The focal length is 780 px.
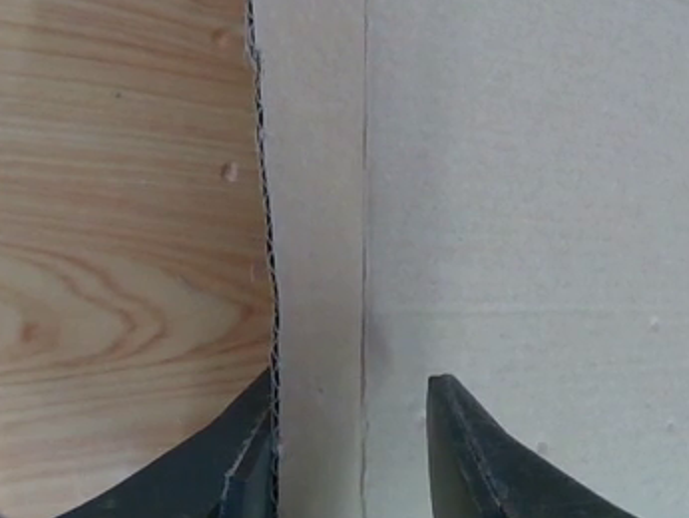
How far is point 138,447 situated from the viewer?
0.176 metres

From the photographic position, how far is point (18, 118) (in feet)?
0.477

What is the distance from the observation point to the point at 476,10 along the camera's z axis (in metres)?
0.181

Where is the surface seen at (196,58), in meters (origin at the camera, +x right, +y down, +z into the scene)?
(-0.029, -0.040, 0.157)

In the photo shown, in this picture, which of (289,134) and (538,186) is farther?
(538,186)

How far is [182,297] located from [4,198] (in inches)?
1.63

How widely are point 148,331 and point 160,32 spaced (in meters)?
0.062

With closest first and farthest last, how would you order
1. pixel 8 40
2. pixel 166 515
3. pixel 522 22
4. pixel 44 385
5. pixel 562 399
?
pixel 166 515 < pixel 8 40 < pixel 44 385 < pixel 522 22 < pixel 562 399

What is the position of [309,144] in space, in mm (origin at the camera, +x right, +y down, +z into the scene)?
(-7, -25, 170)

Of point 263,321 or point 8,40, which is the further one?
point 263,321

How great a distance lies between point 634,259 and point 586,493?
0.478ft

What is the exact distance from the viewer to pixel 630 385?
219 millimetres

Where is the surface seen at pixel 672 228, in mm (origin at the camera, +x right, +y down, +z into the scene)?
(95, -9, 221)

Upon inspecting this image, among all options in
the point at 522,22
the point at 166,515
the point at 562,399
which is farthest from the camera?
the point at 562,399

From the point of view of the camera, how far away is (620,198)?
8.29 inches

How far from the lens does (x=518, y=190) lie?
195 millimetres

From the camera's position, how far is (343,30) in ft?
0.550

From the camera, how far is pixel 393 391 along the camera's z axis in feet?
0.617

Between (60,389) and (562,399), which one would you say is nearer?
(60,389)

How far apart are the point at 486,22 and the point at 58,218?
0.345 ft

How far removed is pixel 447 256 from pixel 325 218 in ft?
0.110

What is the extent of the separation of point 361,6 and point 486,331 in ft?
0.276

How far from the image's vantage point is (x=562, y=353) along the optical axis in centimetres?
20.7
